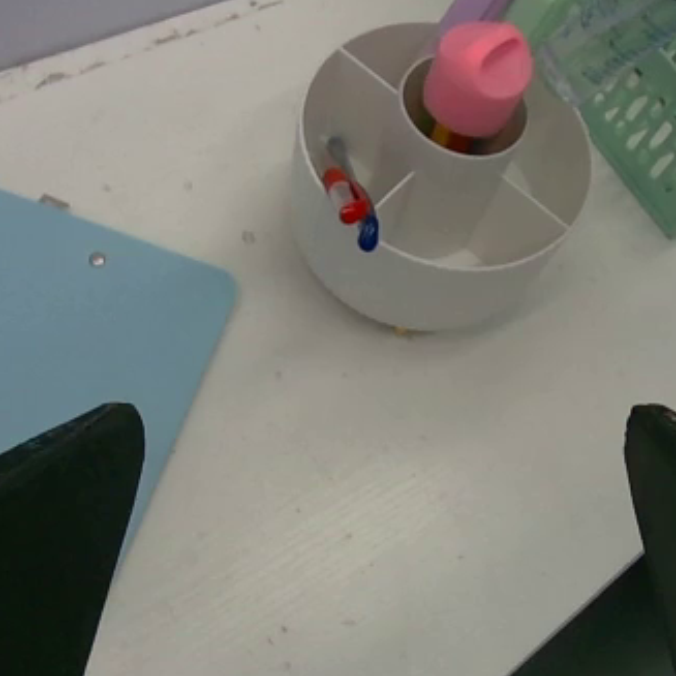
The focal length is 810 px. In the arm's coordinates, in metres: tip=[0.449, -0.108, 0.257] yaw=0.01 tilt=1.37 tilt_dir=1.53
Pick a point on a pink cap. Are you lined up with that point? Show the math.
Pink cap: at (478, 79)
Going straight down, the gripper lands at: (284, 619)
Offset right in the image ≈ 0.055 m
Offset up in the image ≈ 0.190 m
Image right, in the arm's axes = (cos(yaw), sin(yaw)) = (cos(0.01), sin(0.01)) = (1.000, 0.010)
Image up, in the arm's axes = (-sin(yaw), cos(yaw)) = (-0.010, 1.000)
Move = offset right × image right + offset up × image up = 0.055 × (1.000, 0.010) + 0.190 × (-0.010, 1.000) = (0.053, 0.191) m
Goal = tip + move = (0.449, -0.108) + (0.053, 0.191) = (0.502, 0.083) m
Length of the move = √(0.053² + 0.191²) = 0.198 m
Lined up (within 0.02 m)? 0.198 ≥ 0.02, so no
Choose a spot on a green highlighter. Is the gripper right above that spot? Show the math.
Green highlighter: at (542, 1)
Going straight down, the gripper lands at: (284, 619)
Offset right in the image ≈ 0.096 m
Offset up in the image ≈ 0.266 m
Image right, in the arm's axes = (cos(yaw), sin(yaw)) = (cos(0.01), sin(0.01)) = (1.000, 0.010)
Image up, in the arm's axes = (-sin(yaw), cos(yaw)) = (-0.010, 1.000)
Move = offset right × image right + offset up × image up = 0.096 × (1.000, 0.010) + 0.266 × (-0.010, 1.000) = (0.093, 0.267) m
Goal = tip + move = (0.449, -0.108) + (0.093, 0.267) = (0.542, 0.159) m
Length of the move = √(0.093² + 0.267²) = 0.283 m
Lined up (within 0.02 m)? 0.283 ≥ 0.02, so no
